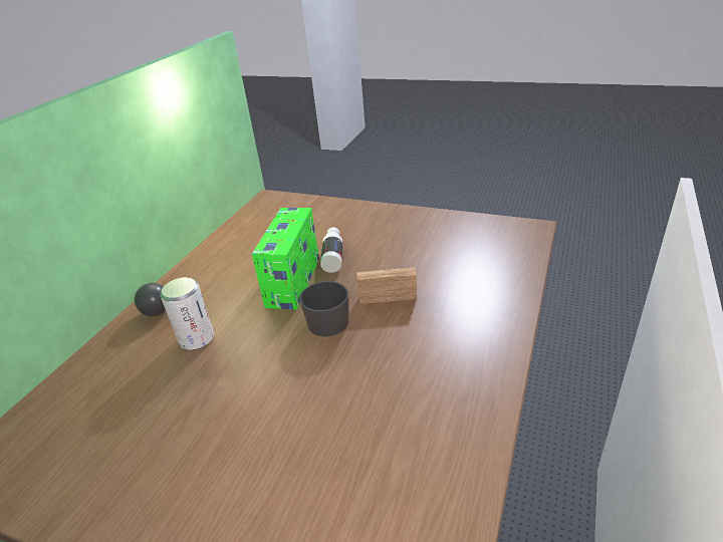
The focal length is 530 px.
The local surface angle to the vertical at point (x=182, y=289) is 89 degrees.
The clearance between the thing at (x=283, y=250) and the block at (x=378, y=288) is 11.5 cm.
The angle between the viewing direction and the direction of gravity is 55 degrees.
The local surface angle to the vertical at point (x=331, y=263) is 0 degrees.
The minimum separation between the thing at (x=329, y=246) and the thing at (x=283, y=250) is 0.9 cm.
